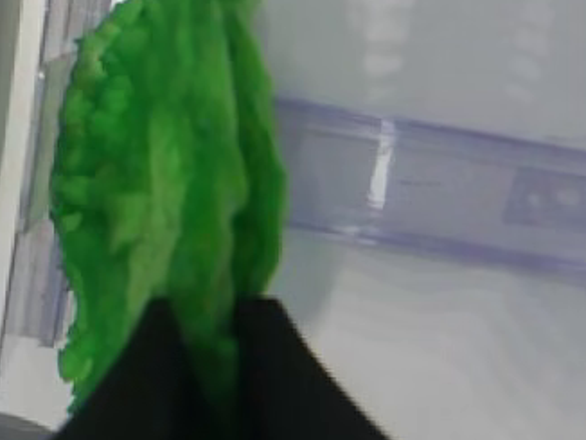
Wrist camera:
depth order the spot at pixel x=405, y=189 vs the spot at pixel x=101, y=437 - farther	the spot at pixel x=405, y=189
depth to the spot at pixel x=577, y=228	235 mm
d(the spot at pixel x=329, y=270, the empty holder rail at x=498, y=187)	48 mm
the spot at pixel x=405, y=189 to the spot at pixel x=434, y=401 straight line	62 mm
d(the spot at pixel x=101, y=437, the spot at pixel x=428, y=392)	178 mm
